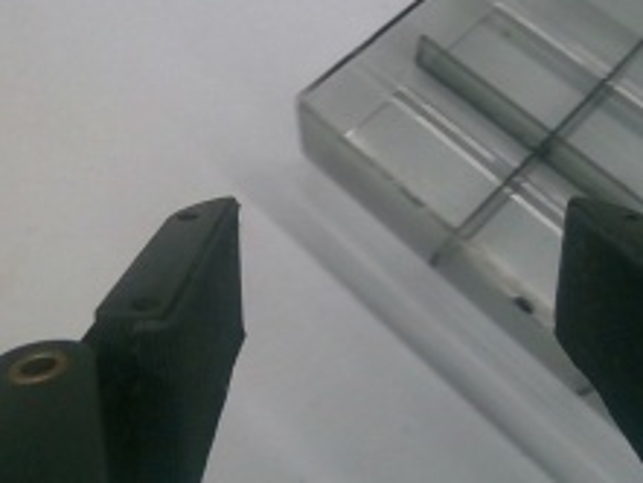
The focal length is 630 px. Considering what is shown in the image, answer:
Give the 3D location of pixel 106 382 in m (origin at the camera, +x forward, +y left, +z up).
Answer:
(0.070, 0.023, -0.015)

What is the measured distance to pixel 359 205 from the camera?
225 mm

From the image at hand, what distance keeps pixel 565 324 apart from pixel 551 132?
133 mm

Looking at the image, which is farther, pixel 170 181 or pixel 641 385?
pixel 170 181

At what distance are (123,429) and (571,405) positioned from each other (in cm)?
16.9

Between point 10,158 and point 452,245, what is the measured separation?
0.537 feet

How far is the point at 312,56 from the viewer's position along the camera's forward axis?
0.252m

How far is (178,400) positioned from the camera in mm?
72

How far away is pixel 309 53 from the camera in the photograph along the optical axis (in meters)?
0.253

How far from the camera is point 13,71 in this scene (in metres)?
0.248

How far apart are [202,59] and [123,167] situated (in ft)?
0.181

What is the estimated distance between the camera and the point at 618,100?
9.58 inches

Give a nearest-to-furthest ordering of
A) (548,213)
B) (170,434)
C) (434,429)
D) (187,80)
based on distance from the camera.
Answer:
(170,434)
(434,429)
(548,213)
(187,80)

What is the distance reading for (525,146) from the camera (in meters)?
0.232

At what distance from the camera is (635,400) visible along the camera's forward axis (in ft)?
0.268

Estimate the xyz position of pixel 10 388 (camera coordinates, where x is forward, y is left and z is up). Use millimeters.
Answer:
(64, 31, -14)

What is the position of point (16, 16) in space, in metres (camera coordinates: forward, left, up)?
(0.258, 0.126, 0.094)

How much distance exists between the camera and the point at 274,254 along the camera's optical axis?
8.67 inches

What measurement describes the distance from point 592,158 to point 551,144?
0.023m

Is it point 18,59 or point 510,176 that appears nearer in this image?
point 510,176

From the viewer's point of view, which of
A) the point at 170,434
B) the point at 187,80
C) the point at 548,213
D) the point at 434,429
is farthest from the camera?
the point at 187,80

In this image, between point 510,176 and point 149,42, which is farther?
point 149,42
